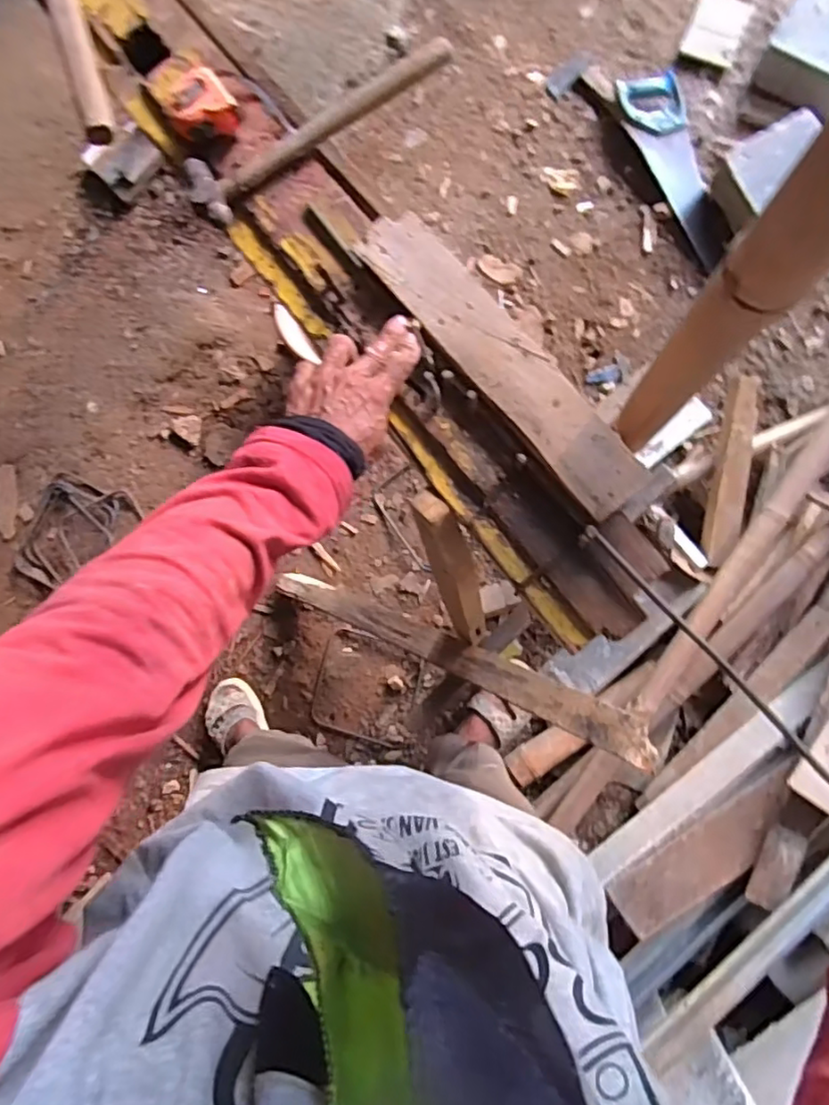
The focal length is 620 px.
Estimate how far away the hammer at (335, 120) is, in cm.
58.0
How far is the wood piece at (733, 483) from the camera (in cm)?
119.3
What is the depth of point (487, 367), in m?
0.527
